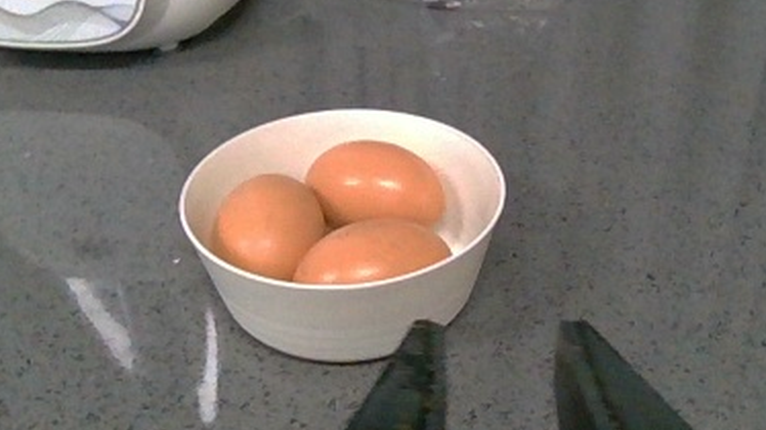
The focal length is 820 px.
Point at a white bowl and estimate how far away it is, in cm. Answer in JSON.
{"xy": [361, 322], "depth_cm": 26.4}
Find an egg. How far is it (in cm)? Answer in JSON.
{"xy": [271, 222], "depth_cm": 29.0}
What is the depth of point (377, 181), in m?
0.317
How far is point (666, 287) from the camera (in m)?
0.319
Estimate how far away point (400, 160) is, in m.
0.324
